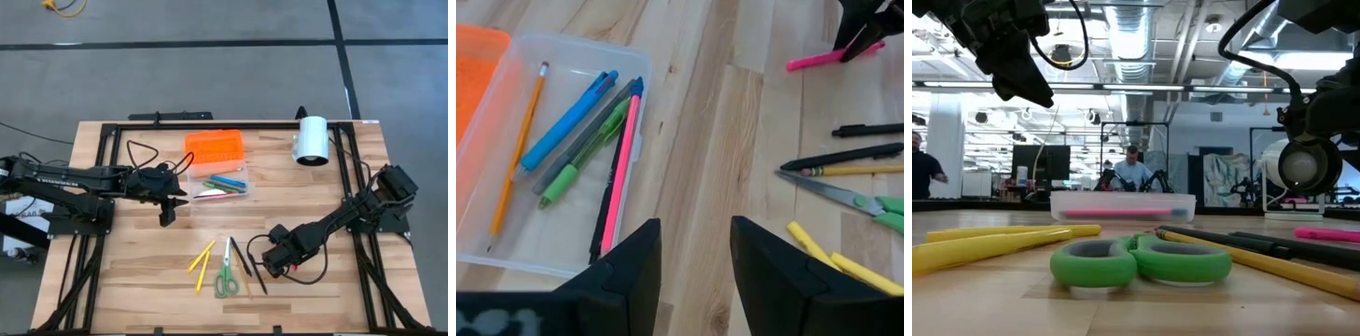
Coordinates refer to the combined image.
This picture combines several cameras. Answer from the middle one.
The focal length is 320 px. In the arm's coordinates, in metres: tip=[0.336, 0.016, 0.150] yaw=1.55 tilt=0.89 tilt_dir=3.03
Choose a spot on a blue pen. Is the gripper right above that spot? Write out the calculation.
Blue pen: pixel (566, 122)
Spot straight below the gripper: (661, 305)
Error right in the picture ≈ -0.091 m
Error up in the picture ≈ 0.148 m
Picture right, in the arm's axes = (cos(yaw), sin(yaw)) = (cos(1.55), sin(1.55)) = (0.021, 1.000)
Picture up, in the arm's axes = (-sin(yaw), cos(yaw)) = (-1.000, 0.021)
Move = error right * picture right + error up * picture up = -0.091 * (0.021, 1.000) + 0.148 * (-1.000, 0.021) = (-0.150, -0.088) m
Target = tip + move = (0.336, 0.016) + (-0.150, -0.088) = (0.186, -0.072) m
Distance to move = sqrt((-0.150)^2 + (-0.088)^2) = 0.174 m
Lined up (within 0.02 m)? 0.174 >= 0.02, so no
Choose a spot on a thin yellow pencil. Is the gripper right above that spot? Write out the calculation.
Thin yellow pencil: pixel (862, 169)
Spot straight below the gripper: (661, 305)
Error right in the picture ≈ 0.191 m
Error up in the picture ≈ 0.126 m
Picture right, in the arm's axes = (cos(yaw), sin(yaw)) = (cos(1.55), sin(1.55)) = (0.021, 1.000)
Picture up, in the arm's axes = (-sin(yaw), cos(yaw)) = (-1.000, 0.021)
Move = error right * picture right + error up * picture up = 0.191 * (0.021, 1.000) + 0.126 * (-1.000, 0.021) = (-0.122, 0.194) m
Target = tip + move = (0.336, 0.016) + (-0.122, 0.194) = (0.214, 0.210) m
Distance to move = sqrt((-0.122)^2 + 0.194^2) = 0.229 m
Lined up (within 0.02 m)? 0.229 >= 0.02, so no
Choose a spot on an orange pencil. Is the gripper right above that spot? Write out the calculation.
Orange pencil: pixel (527, 124)
Spot straight below the gripper: (661, 305)
Error right in the picture ≈ -0.127 m
Error up in the picture ≈ 0.149 m
Picture right, in the arm's axes = (cos(yaw), sin(yaw)) = (cos(1.55), sin(1.55)) = (0.021, 1.000)
Picture up, in the arm's axes = (-sin(yaw), cos(yaw)) = (-1.000, 0.021)
Move = error right * picture right + error up * picture up = -0.127 * (0.021, 1.000) + 0.149 * (-1.000, 0.021) = (-0.152, -0.124) m
Target = tip + move = (0.336, 0.016) + (-0.152, -0.124) = (0.184, -0.108) m
Distance to move = sqrt((-0.152)^2 + (-0.124)^2) = 0.196 m
Lined up (within 0.02 m)? 0.196 >= 0.02, so no
